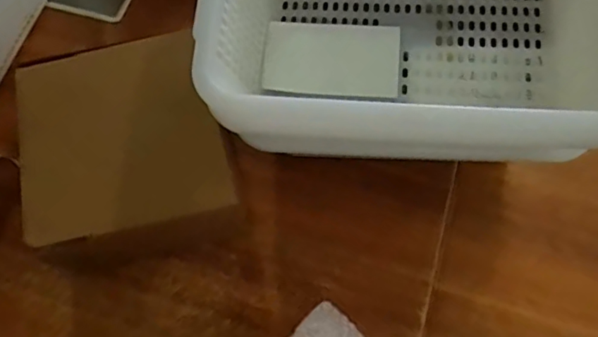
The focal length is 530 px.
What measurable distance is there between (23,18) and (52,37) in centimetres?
4.5

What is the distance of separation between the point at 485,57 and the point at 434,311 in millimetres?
267

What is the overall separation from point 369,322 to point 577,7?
14.44 inches

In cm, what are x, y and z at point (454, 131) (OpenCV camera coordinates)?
(12.7, -3.0, 43.2)

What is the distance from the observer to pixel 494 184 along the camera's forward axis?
0.62 metres

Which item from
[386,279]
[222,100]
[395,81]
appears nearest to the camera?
[222,100]

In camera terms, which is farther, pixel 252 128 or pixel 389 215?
pixel 389 215

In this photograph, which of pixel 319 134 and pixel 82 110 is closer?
pixel 319 134

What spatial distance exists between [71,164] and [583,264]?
21.48 inches

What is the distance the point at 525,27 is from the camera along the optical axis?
0.51 m

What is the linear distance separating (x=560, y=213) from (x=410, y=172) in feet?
0.58

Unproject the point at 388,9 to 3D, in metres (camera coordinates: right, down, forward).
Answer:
(0.090, -0.159, 0.531)

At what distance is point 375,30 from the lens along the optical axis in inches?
20.70

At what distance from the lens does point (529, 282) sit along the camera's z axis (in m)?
0.57

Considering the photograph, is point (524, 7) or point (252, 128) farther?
point (524, 7)

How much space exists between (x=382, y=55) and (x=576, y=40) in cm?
17.9

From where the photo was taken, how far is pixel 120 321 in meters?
0.57

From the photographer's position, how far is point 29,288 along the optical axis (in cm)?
57.6

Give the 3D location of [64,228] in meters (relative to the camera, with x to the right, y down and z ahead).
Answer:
(-0.221, 0.056, 0.500)

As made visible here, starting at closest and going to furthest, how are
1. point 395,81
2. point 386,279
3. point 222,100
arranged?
1. point 222,100
2. point 395,81
3. point 386,279

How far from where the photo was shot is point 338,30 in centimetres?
53.0

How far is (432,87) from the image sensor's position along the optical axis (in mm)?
503

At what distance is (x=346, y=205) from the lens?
0.59 m
